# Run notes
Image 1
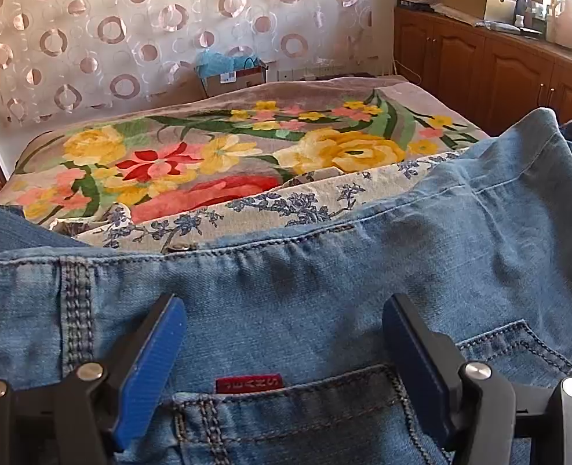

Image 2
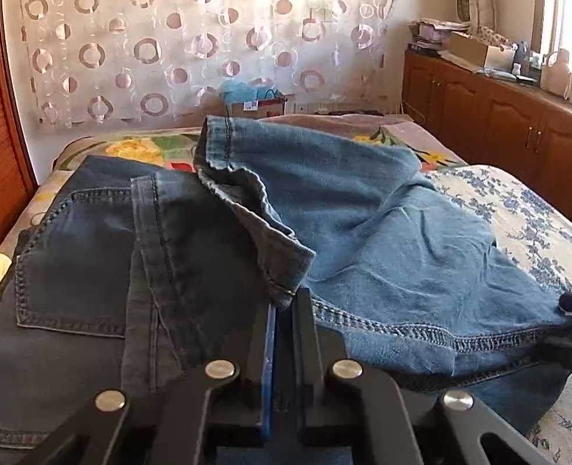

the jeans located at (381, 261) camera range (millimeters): 226
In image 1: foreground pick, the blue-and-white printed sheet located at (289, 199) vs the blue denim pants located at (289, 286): blue denim pants
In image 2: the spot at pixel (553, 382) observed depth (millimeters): 178
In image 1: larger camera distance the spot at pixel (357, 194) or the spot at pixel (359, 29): spot at pixel (359, 29)
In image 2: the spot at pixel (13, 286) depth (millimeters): 204
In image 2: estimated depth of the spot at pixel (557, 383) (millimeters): 177
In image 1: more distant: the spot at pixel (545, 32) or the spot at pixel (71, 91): spot at pixel (71, 91)
